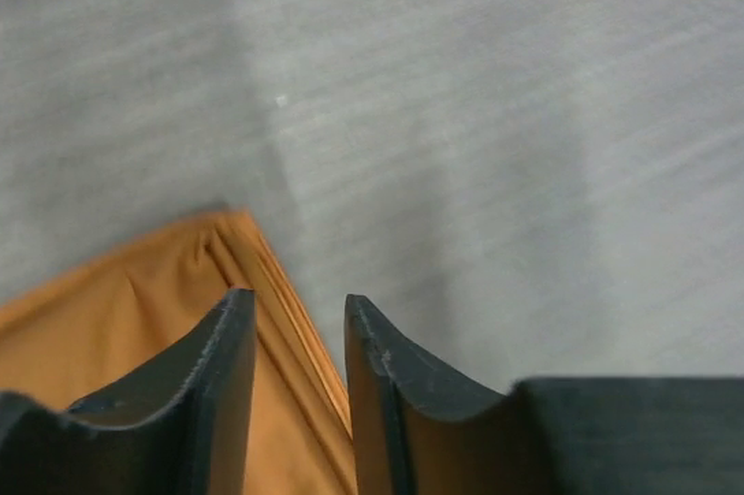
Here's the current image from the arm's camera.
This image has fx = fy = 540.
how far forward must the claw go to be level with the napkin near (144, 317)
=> Close to 2.0 cm.
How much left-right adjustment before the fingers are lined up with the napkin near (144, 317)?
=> Maybe 5.6 cm to the left.
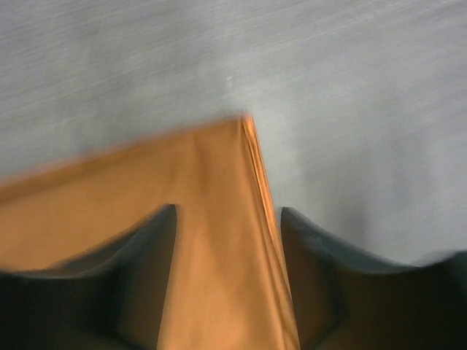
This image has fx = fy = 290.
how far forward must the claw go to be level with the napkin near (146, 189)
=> Close to 4.3 cm.
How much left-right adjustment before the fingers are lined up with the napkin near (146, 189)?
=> Maybe 5.9 cm to the left.
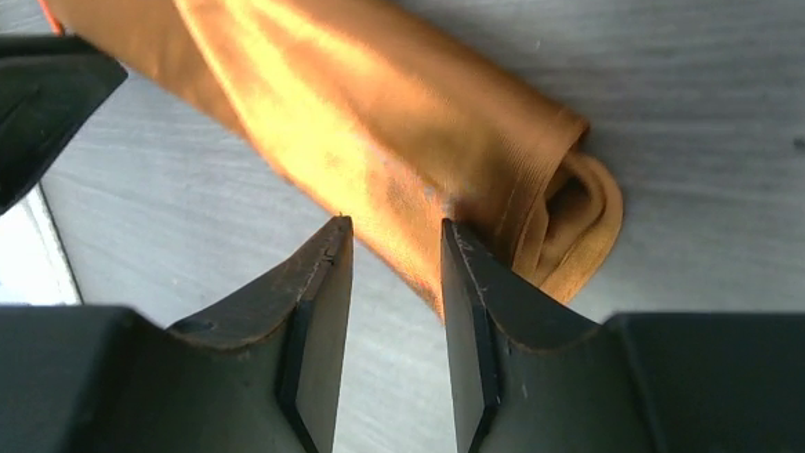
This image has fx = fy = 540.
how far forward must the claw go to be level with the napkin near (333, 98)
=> Close to 3.6 cm.
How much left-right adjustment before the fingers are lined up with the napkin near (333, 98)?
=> Maybe 1.8 cm to the left.
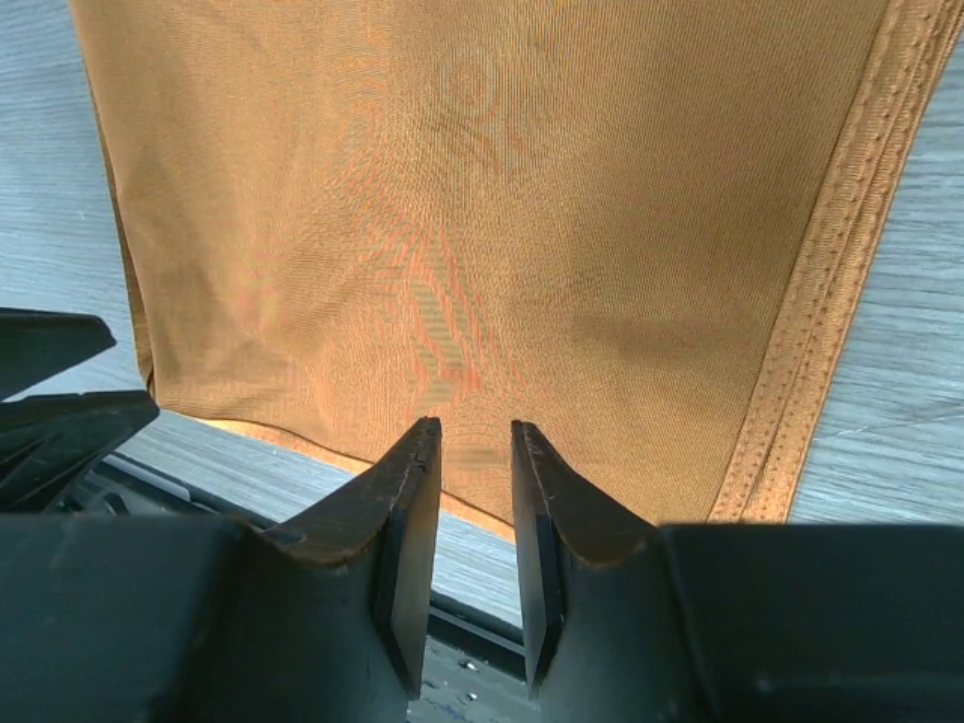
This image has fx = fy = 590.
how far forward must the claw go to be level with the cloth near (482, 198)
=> Close to 5.6 cm.
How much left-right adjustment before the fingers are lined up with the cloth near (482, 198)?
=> Maybe 0.2 cm to the right.
